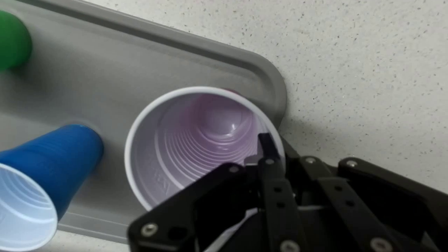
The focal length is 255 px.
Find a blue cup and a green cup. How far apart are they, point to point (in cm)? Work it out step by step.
Blue cup: pixel (67, 154), depth ≈ 25.0 cm
Green cup: pixel (14, 40), depth ≈ 24.9 cm
Gap in the image plane ≈ 12.3 cm
Depth gap = 25.0 - 24.9 = 0.1 cm
Total distance = sqrt(gap in the image plane^2 + depth gap^2) = sqrt(12.3^2 + 0.1^2) = 12.3 cm
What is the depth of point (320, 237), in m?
0.08
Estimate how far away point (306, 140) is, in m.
0.32
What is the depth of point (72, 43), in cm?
27.4
